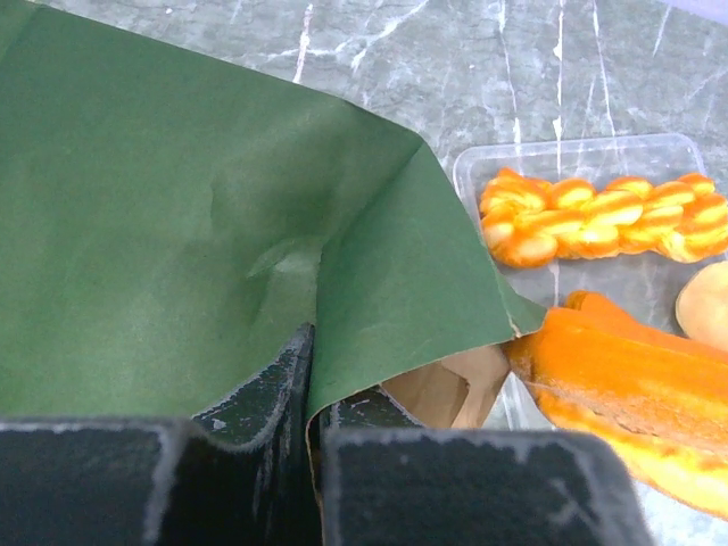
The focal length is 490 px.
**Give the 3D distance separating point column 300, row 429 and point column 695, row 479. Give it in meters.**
0.157m

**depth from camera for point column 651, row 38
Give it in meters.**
0.478m

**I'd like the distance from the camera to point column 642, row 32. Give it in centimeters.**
47.5cm

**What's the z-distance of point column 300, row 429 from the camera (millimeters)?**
89mm

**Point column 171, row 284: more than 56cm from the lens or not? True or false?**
False

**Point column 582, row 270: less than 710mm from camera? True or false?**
True

